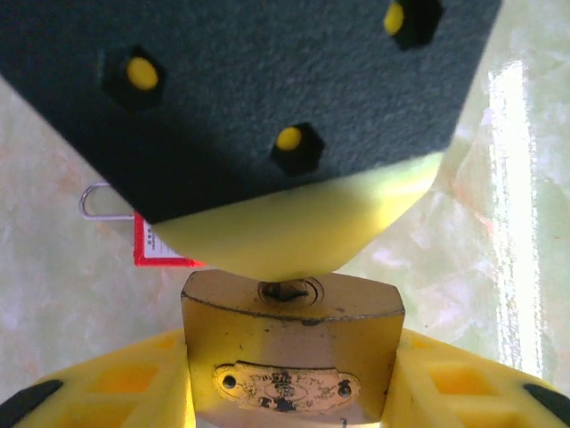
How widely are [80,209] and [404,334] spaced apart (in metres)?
0.257

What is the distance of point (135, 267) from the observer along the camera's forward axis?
0.248 m

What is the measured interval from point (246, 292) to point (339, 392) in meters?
0.031

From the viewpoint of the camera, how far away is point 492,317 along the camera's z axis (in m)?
0.193

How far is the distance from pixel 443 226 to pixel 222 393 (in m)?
0.165

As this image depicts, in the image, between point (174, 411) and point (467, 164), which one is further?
point (467, 164)

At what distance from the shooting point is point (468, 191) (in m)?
0.200

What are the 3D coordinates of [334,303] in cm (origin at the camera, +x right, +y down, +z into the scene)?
(1.0, 1.9, 7.4)

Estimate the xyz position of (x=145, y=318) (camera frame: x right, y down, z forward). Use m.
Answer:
(-0.098, 0.073, 0.244)

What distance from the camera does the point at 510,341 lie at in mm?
190

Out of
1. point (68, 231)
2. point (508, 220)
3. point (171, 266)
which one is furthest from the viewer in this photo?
point (68, 231)

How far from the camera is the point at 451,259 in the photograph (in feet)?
0.655

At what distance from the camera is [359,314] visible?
0.070m

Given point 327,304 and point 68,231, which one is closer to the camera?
point 327,304

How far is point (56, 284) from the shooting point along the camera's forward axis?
26.3 cm

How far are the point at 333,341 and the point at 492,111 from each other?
0.189m

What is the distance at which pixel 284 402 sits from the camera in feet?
0.257

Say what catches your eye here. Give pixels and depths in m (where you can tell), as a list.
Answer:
- red padlock (158, 249)
- brass padlock (292, 343): 0.071 m
